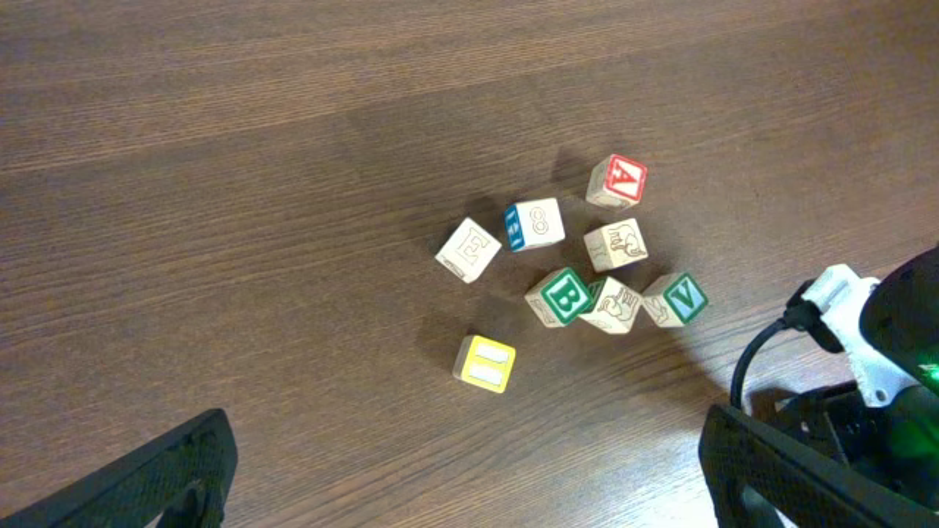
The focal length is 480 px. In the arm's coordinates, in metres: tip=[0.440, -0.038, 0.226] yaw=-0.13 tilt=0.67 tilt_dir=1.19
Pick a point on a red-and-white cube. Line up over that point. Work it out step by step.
Red-and-white cube: pixel (618, 176)
Where the gripper would land: (399, 379)
Gap right in the picture ≈ 0.151 m
Gap up in the picture ≈ 0.147 m
Picture right, in the arm's axes = (cos(yaw), sin(yaw)) = (cos(-0.13), sin(-0.13)) = (0.992, -0.130)
Picture up, in the arm's axes = (-sin(yaw), cos(yaw)) = (0.130, 0.992)
Move = gap right * picture right + gap up * picture up = 0.151 * (0.992, -0.130) + 0.147 * (0.130, 0.992) = (0.169, 0.126) m
Target = tip + move = (0.440, -0.038) + (0.169, 0.126) = (0.609, 0.088) m
Distance to move = sqrt(0.169^2 + 0.126^2) = 0.211 m
Lined up to begin with (within 0.02 m)? 0.211 >= 0.02, so no
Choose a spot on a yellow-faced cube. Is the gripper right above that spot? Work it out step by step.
Yellow-faced cube: pixel (487, 357)
Where the gripper would land: (399, 379)
Gap right in the picture ≈ 0.054 m
Gap up in the picture ≈ 0.015 m
Picture right, in the arm's axes = (cos(yaw), sin(yaw)) = (cos(-0.13), sin(-0.13)) = (0.992, -0.130)
Picture up, in the arm's axes = (-sin(yaw), cos(yaw)) = (0.130, 0.992)
Move = gap right * picture right + gap up * picture up = 0.054 * (0.992, -0.130) + 0.015 * (0.130, 0.992) = (0.056, 0.008) m
Target = tip + move = (0.440, -0.038) + (0.056, 0.008) = (0.496, -0.030) m
Distance to move = sqrt(0.056^2 + 0.008^2) = 0.057 m
Lined up (within 0.02 m)? 0.057 >= 0.02, so no
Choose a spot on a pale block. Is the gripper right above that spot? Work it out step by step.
Pale block: pixel (471, 248)
Where the gripper would land: (399, 379)
Gap right in the picture ≈ 0.042 m
Gap up in the picture ≈ 0.086 m
Picture right, in the arm's axes = (cos(yaw), sin(yaw)) = (cos(-0.13), sin(-0.13)) = (0.992, -0.130)
Picture up, in the arm's axes = (-sin(yaw), cos(yaw)) = (0.130, 0.992)
Move = gap right * picture right + gap up * picture up = 0.042 * (0.992, -0.130) + 0.086 * (0.130, 0.992) = (0.053, 0.080) m
Target = tip + move = (0.440, -0.038) + (0.053, 0.080) = (0.493, 0.042) m
Distance to move = sqrt(0.053^2 + 0.080^2) = 0.096 m
Lined up (within 0.02 m)? 0.096 >= 0.02, so no
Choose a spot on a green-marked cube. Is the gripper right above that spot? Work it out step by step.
Green-marked cube: pixel (559, 298)
Where the gripper would land: (399, 379)
Gap right in the picture ≈ 0.104 m
Gap up in the picture ≈ 0.055 m
Picture right, in the arm's axes = (cos(yaw), sin(yaw)) = (cos(-0.13), sin(-0.13)) = (0.992, -0.130)
Picture up, in the arm's axes = (-sin(yaw), cos(yaw)) = (0.130, 0.992)
Move = gap right * picture right + gap up * picture up = 0.104 * (0.992, -0.130) + 0.055 * (0.130, 0.992) = (0.110, 0.041) m
Target = tip + move = (0.440, -0.038) + (0.110, 0.041) = (0.550, 0.003) m
Distance to move = sqrt(0.110^2 + 0.041^2) = 0.117 m
Lined up (within 0.02 m)? 0.117 >= 0.02, so no
